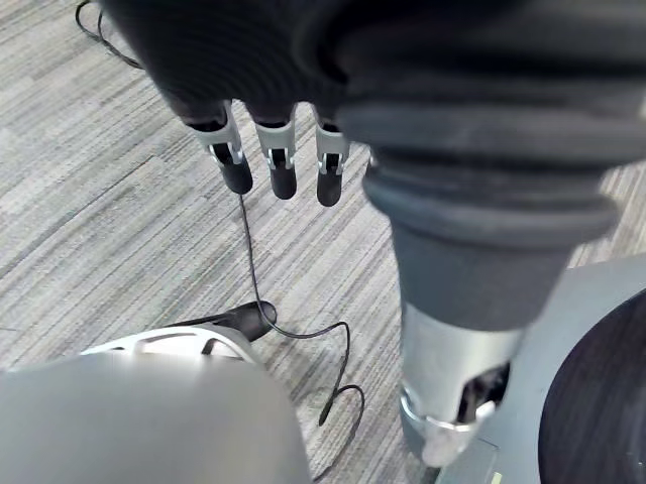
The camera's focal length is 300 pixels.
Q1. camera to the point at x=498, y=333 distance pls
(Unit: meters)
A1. Approximately 0.072 meters

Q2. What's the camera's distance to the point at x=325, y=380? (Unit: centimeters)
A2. Approximately 53.3 centimeters

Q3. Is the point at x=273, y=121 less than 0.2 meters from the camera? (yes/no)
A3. Yes

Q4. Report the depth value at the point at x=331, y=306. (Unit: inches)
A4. Approximately 22.4 inches

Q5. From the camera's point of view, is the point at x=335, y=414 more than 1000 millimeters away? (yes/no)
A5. No

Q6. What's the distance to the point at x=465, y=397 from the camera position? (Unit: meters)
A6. Approximately 0.092 meters

